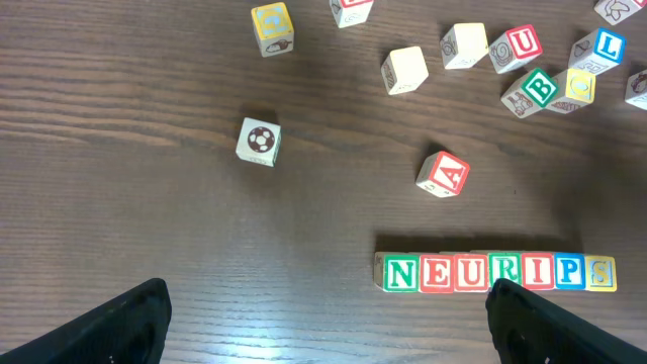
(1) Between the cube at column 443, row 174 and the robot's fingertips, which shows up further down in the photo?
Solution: The robot's fingertips
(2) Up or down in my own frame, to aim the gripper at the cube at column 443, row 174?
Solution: Down
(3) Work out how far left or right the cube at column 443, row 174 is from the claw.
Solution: Right 10.0 centimetres
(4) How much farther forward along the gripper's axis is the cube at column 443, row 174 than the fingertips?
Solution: 18.2 centimetres
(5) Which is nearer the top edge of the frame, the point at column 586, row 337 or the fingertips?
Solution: The fingertips
